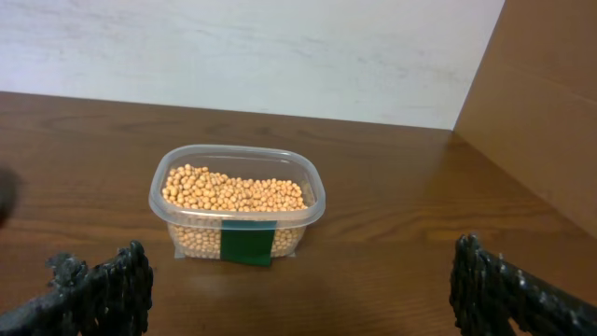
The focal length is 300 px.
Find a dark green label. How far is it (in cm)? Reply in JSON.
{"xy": [245, 248], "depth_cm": 27.9}
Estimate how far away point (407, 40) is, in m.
0.59
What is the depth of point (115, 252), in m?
0.28
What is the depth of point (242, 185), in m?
0.33
